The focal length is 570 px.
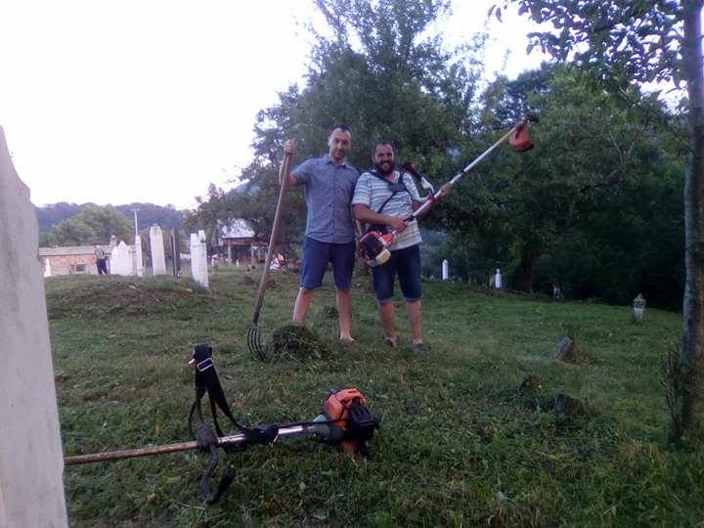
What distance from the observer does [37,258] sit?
1500mm

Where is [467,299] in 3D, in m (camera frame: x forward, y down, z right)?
(12.89, 0.80, 2.61)

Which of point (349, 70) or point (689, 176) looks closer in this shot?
point (689, 176)

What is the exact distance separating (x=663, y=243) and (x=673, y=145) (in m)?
16.9

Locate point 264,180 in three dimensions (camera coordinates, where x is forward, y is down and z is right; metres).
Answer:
(18.23, -2.66, -2.78)

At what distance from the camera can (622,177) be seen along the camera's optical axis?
16234mm

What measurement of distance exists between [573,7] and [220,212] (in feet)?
59.3

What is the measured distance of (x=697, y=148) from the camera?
2756 mm

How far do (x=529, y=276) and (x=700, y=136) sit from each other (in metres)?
20.7

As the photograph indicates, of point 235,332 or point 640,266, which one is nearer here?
point 235,332

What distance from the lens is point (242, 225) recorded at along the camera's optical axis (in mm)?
21984

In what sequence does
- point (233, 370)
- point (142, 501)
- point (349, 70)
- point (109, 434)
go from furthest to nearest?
point (349, 70), point (233, 370), point (109, 434), point (142, 501)

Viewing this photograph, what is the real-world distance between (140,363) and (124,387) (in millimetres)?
705

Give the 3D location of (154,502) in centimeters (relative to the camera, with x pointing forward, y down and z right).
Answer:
(243, 101, -83)

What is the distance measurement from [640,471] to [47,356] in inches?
98.4

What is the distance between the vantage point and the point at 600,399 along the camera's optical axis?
12.8 ft

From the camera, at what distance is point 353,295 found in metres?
12.4

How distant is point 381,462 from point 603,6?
250 centimetres

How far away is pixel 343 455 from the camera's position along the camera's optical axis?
107 inches

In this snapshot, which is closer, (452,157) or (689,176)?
(689,176)

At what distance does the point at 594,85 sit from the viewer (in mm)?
3061

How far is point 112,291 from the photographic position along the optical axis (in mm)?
8609

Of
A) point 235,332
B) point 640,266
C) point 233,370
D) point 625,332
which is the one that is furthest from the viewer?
point 640,266
